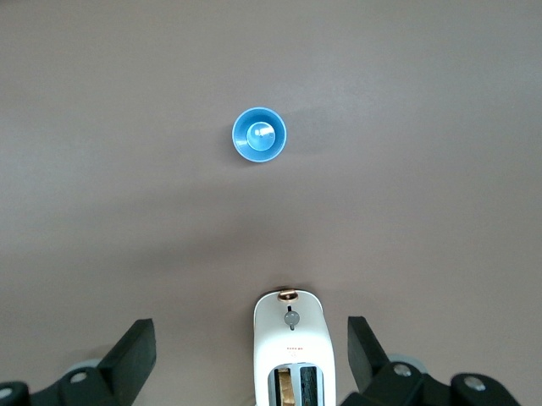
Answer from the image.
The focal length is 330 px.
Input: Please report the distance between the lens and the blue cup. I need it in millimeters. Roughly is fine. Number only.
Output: 567
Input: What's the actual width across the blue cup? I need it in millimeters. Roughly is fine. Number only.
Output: 88
